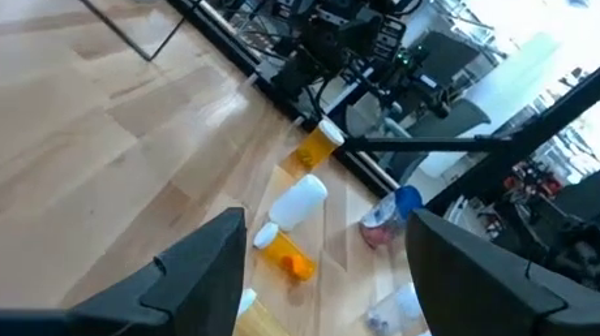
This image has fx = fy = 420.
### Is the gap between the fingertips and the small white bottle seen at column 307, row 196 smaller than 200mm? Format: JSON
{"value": false}

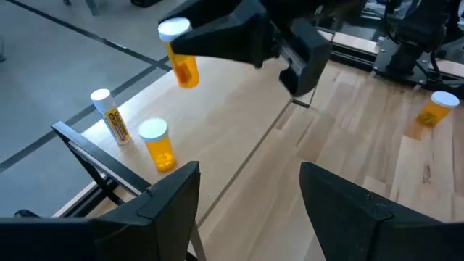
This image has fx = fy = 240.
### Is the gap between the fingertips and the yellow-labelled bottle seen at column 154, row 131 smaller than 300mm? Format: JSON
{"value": true}

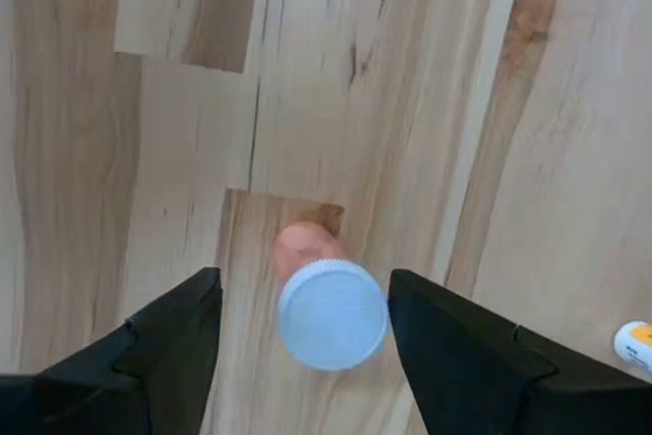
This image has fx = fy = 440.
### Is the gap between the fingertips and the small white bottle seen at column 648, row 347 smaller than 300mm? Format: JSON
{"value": true}

